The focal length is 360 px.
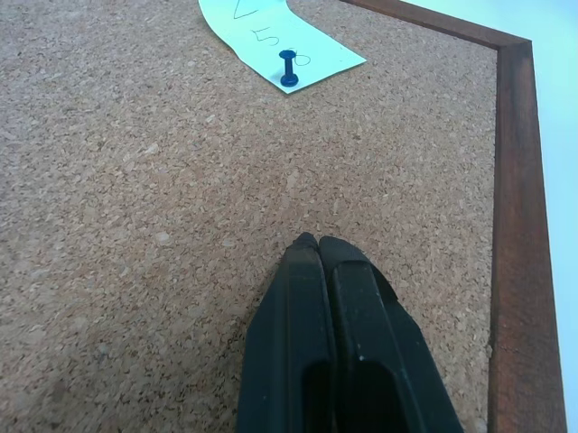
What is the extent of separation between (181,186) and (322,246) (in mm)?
50

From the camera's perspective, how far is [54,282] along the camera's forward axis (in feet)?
0.298

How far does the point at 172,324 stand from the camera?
3.51 inches

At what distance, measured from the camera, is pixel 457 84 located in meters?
0.170

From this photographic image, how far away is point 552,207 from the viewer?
0.143 meters

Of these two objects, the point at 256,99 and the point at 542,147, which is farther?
the point at 542,147

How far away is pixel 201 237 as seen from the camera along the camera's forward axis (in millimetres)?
104

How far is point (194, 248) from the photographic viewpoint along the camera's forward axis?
102 mm

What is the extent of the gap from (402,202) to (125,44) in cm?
13.4

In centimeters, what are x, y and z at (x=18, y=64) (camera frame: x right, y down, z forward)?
(-10.5, -6.0, 13.6)

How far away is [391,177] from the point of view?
5.07 inches

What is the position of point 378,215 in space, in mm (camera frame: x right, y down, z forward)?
(29, -1, 118)

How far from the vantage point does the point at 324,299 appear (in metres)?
0.072

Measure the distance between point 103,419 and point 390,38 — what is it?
20.2 cm

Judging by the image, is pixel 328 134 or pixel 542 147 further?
pixel 542 147

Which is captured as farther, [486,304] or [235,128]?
[235,128]

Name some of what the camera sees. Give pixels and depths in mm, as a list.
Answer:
- dark blue pushpin [287,71]: 145 mm
